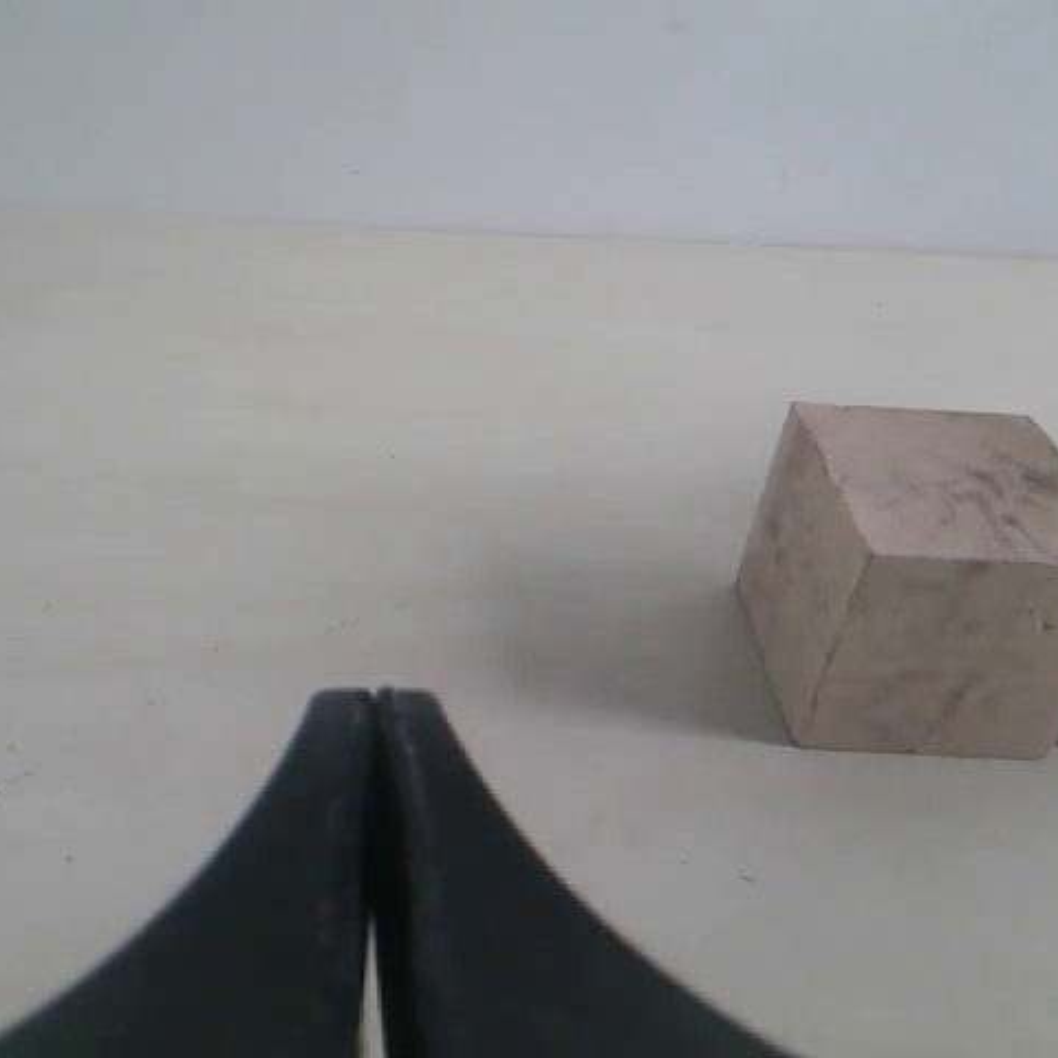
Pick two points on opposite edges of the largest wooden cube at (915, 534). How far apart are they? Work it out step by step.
True size: about 10.5 cm
Edge pixels: (904, 751), (922, 410)
Size in the image = sqrt((922 - 904)^2 + (751 - 410)^2) = 341 px
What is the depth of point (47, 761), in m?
0.33
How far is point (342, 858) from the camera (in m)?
0.08
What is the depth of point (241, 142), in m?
0.64
